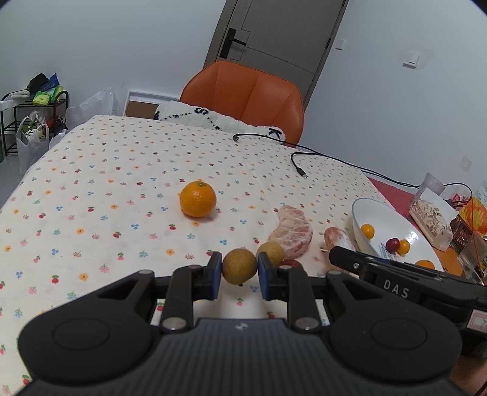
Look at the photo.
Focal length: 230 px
> Give me the width of the whole orange seen at [197, 199], please. Tell me briefly.
Best guess: 3.8 centimetres.
> How far does the small brownish-yellow round fruit seen at [239, 266] sit from the table seen at [91, 189]? Tell me briefly.
Roughly 19.4 centimetres in a straight line.
> In this picture, how far from the camera is the table seen at [91, 189]? Tell me briefly.
Maybe 21.6 centimetres.
> Say the depth of the small brownish-yellow round fruit seen at [239, 266]. Tell me briefly.
Looks like 13.9 centimetres.
